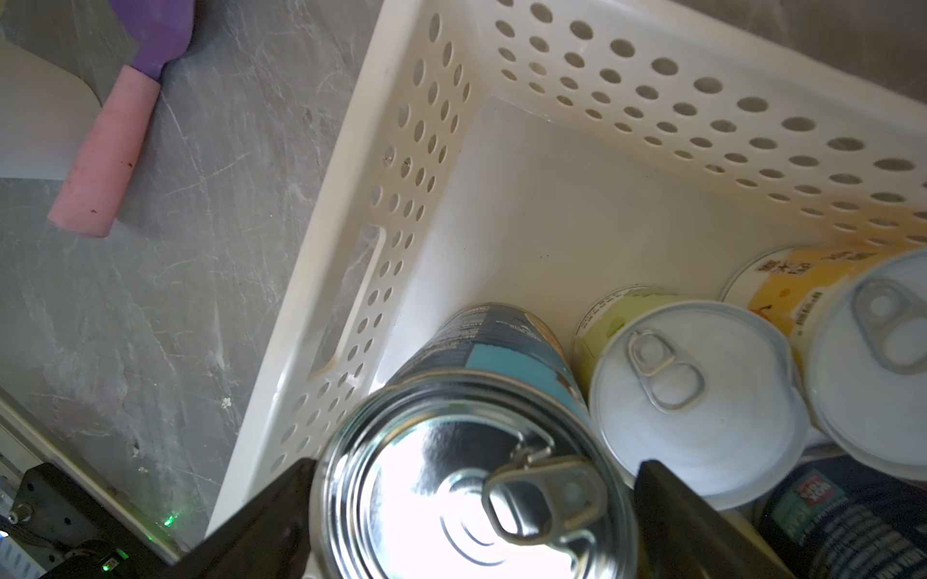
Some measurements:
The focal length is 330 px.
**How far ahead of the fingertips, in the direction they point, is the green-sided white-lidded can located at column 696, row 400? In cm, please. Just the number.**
3.2

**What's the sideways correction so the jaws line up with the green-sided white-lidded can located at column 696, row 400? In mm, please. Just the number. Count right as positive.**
85

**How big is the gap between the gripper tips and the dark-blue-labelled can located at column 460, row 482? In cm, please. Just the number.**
2.1

